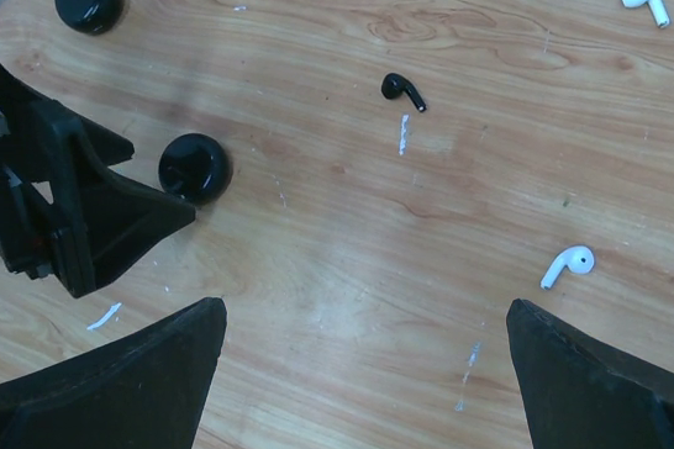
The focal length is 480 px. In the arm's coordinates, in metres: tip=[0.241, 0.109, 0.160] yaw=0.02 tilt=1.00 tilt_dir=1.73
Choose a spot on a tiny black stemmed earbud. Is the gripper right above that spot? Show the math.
Tiny black stemmed earbud: pixel (395, 85)
Going straight down, the gripper lands at: (427, 309)
Gap right in the image ≈ -0.017 m
Gap up in the image ≈ 0.140 m
Image right, in the arm's axes = (cos(yaw), sin(yaw)) = (cos(0.02), sin(0.02)) = (1.000, 0.020)
Image up, in the arm's axes = (-sin(yaw), cos(yaw)) = (-0.020, 1.000)
Move = gap right × image right + gap up × image up = -0.017 × (1.000, 0.020) + 0.140 × (-0.020, 1.000) = (-0.020, 0.140) m
Goal = tip + move = (0.241, 0.109) + (-0.020, 0.140) = (0.221, 0.249) m
Length of the move = √((-0.020)² + 0.140²) = 0.141 m
Lined up (within 0.02 m)? 0.141 ≥ 0.02, so no
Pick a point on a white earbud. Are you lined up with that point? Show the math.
White earbud: pixel (577, 258)
Going straight down, the gripper lands at: (427, 309)
Gap right in the image ≈ 0.086 m
Gap up in the image ≈ 0.028 m
Image right, in the arm's axes = (cos(yaw), sin(yaw)) = (cos(0.02), sin(0.02)) = (1.000, 0.020)
Image up, in the arm's axes = (-sin(yaw), cos(yaw)) = (-0.020, 1.000)
Move = gap right × image right + gap up × image up = 0.086 × (1.000, 0.020) + 0.028 × (-0.020, 1.000) = (0.085, 0.030) m
Goal = tip + move = (0.241, 0.109) + (0.085, 0.030) = (0.326, 0.139) m
Length of the move = √(0.085² + 0.030²) = 0.090 m
Lined up (within 0.02 m)? 0.090 ≥ 0.02, so no
